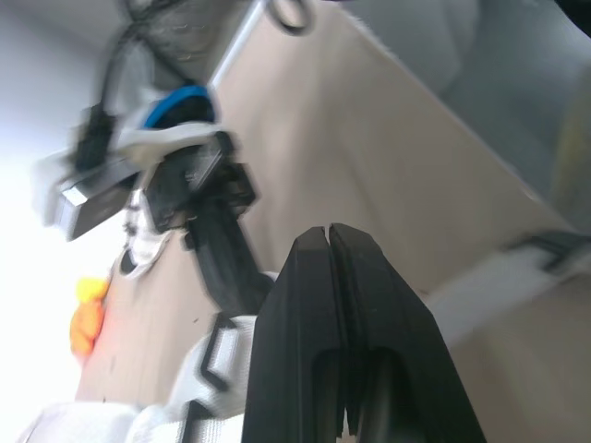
Between the spot at x=331, y=281 and the spot at x=159, y=195, the lens is nearest to the spot at x=331, y=281.
The depth of the spot at x=571, y=259 is 4.0 in.
In the comparison between the spot at x=83, y=151 and the spot at x=197, y=90, the closer to the camera is the spot at x=83, y=151.
The actual distance between the spot at x=159, y=195 and the spot at x=152, y=134 is close to 1.3 in.
Measured from the camera, the closer of the spot at x=63, y=210 and the spot at x=152, y=134 is the spot at x=63, y=210.
The spot at x=83, y=151 and the spot at x=571, y=259 sit about 7.5 in from each other.
